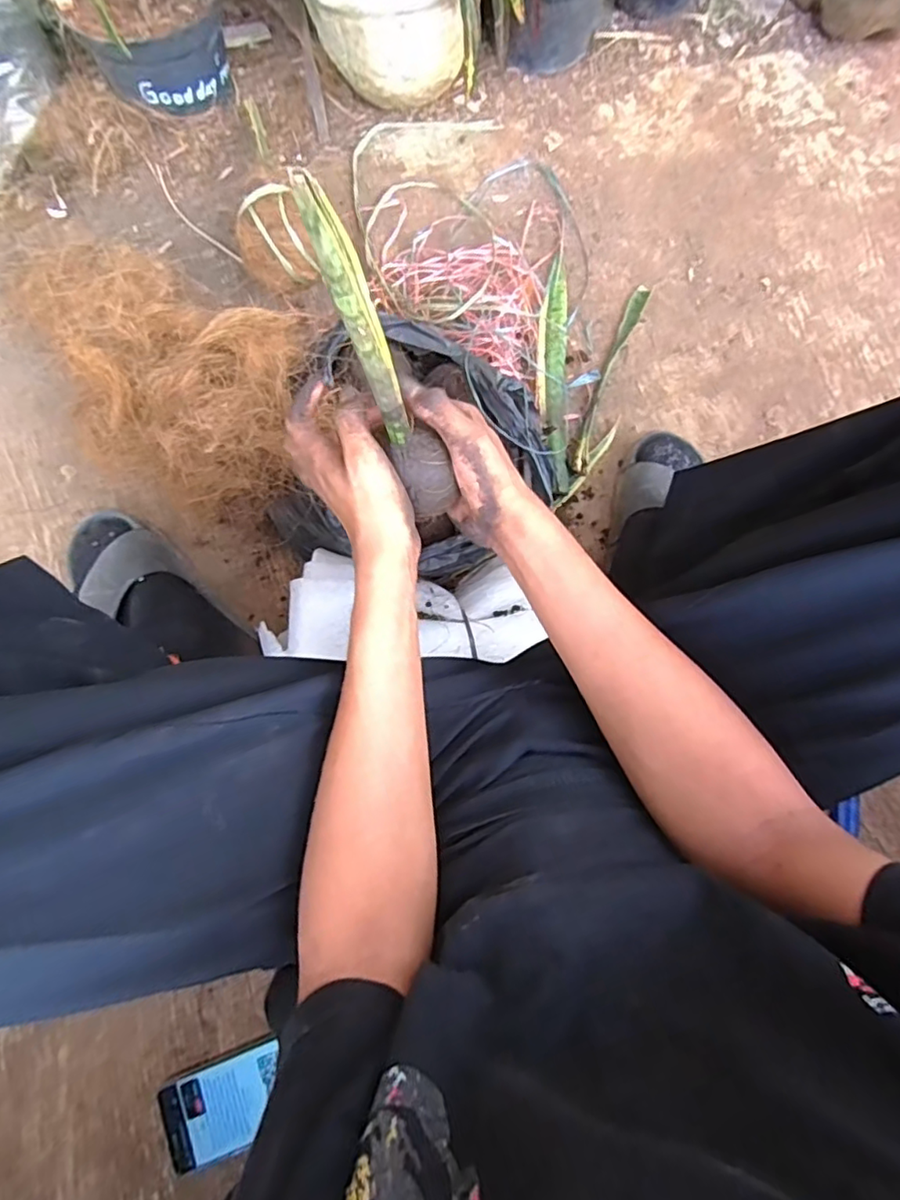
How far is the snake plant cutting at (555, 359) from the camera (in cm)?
70.3
